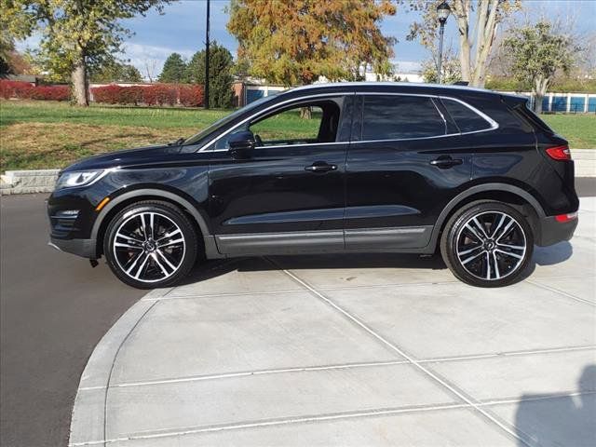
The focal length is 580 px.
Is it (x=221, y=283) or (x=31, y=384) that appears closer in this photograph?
(x=31, y=384)

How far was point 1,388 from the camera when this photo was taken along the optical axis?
360cm

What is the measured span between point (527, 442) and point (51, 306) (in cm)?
389

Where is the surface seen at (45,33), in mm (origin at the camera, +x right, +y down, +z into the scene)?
(-13092, -9813, 30078)

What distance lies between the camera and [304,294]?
5078 mm

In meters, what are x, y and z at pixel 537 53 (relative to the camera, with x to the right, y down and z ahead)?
(24.47, -17.34, 59.28)

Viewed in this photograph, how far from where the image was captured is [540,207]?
17.3 ft

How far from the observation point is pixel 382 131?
5.26 meters

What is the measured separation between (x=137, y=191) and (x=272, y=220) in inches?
47.7

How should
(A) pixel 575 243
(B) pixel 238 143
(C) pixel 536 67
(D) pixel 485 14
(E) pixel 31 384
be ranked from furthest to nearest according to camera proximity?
(C) pixel 536 67
(D) pixel 485 14
(A) pixel 575 243
(B) pixel 238 143
(E) pixel 31 384

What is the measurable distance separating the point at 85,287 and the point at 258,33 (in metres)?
32.8

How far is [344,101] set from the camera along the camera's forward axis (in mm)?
5336

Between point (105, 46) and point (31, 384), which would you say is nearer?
point (31, 384)

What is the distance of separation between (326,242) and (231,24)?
35369 mm

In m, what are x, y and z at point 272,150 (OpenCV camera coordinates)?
(-0.23, -0.65, 5.17)

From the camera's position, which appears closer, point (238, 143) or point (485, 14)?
point (238, 143)

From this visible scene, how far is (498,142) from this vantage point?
5.23 m

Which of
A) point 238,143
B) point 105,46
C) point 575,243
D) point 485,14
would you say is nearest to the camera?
point 238,143

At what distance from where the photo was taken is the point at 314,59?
3512cm

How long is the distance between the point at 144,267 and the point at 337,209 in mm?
1817

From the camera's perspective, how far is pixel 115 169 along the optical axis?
5.11m

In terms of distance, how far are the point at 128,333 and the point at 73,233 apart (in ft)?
4.58

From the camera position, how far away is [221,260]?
20.6 feet
